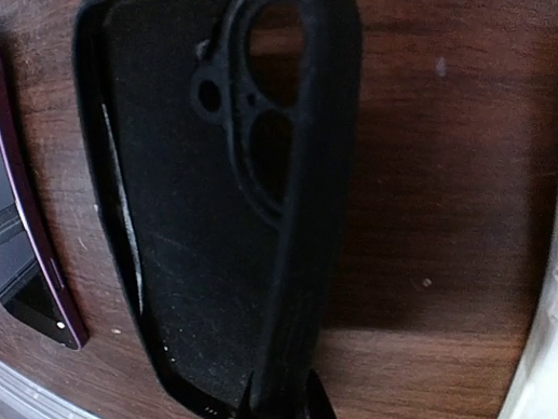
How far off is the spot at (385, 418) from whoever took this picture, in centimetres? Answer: about 12.5 centimeters
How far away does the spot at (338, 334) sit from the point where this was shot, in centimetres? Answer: about 10.8 centimeters
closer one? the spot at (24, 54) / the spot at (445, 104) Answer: the spot at (445, 104)
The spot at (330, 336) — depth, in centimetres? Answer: about 10.9 centimeters
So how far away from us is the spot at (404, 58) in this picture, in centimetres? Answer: about 6.8 centimeters
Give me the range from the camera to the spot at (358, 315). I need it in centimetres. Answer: about 10.2 centimeters
